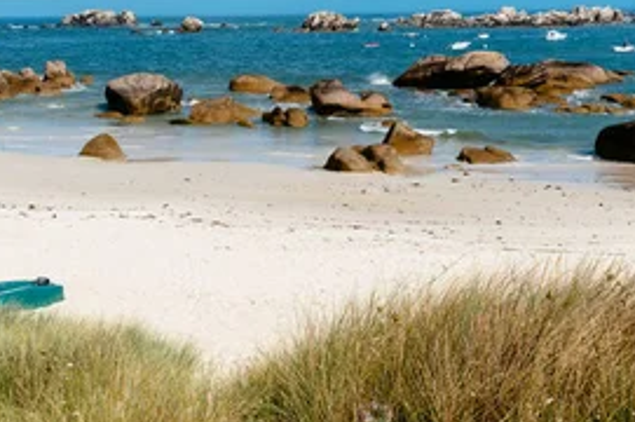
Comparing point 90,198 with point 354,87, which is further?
point 354,87

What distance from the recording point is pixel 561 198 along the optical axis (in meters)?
19.4

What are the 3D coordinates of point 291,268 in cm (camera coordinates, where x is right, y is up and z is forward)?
(-34, -71, 1145)

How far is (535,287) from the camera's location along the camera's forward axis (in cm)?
573

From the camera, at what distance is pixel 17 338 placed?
605cm

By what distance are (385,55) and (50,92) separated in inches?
1477

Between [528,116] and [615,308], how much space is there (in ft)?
105

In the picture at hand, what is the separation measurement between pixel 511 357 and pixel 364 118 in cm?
3073

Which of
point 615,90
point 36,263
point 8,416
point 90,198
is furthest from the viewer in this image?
point 615,90

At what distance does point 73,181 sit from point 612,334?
17.3 metres

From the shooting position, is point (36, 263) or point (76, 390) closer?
point (76, 390)

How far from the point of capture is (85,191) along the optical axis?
754 inches

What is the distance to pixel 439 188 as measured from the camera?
20.5 meters

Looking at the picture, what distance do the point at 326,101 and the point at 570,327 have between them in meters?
31.4

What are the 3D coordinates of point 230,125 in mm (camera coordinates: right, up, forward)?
(-3180, 3136, 33069)

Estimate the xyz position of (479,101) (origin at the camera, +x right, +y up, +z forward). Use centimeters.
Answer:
(689, 475, 4022)

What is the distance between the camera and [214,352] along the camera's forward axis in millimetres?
7768

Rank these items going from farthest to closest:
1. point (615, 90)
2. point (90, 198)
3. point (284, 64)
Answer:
point (284, 64) → point (615, 90) → point (90, 198)

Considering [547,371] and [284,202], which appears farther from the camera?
[284,202]

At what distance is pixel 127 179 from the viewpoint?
825 inches

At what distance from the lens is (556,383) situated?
14.2ft

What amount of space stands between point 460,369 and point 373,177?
17.5 m

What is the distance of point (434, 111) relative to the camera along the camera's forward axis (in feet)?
125
